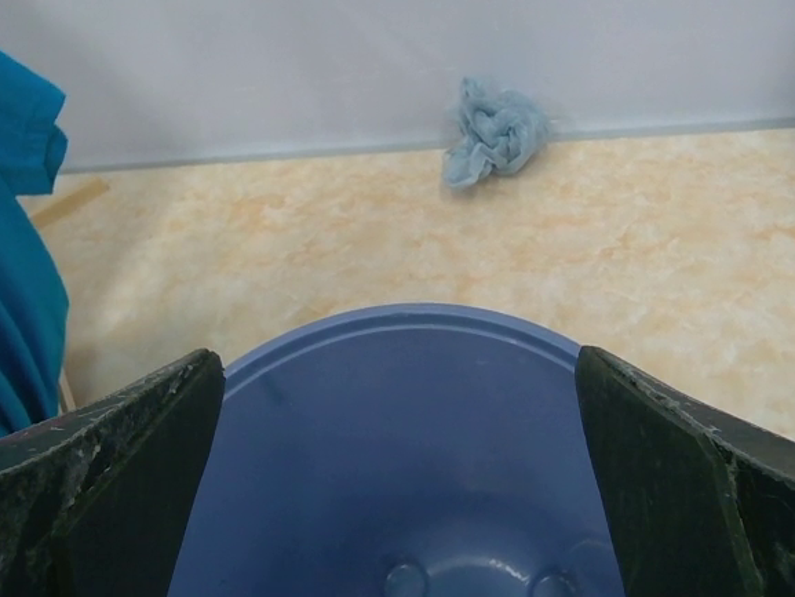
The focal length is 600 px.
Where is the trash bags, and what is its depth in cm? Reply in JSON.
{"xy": [495, 133], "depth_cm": 65.1}
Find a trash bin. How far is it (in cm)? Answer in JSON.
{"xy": [401, 313], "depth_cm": 27.2}
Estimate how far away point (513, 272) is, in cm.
61.7
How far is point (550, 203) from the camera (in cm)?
66.6
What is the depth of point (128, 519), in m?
0.098
